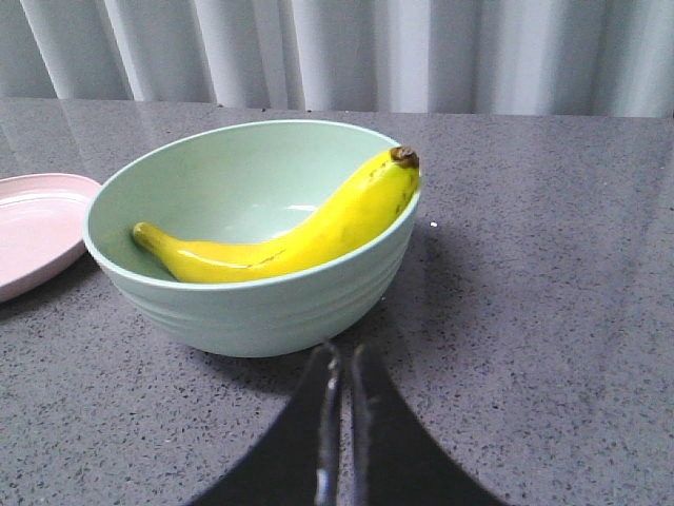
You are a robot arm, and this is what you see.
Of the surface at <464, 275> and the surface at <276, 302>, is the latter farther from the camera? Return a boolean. False
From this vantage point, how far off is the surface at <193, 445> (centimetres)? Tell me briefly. Close to 27.0 cm.
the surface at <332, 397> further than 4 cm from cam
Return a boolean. True
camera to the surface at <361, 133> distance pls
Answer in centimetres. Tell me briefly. 36.0 cm.
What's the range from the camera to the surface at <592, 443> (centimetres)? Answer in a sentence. It's about 25.5 cm away.
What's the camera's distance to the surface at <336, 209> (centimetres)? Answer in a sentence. The depth is 29.4 cm.
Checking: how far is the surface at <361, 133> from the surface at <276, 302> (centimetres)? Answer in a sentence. It's about 16.4 cm.
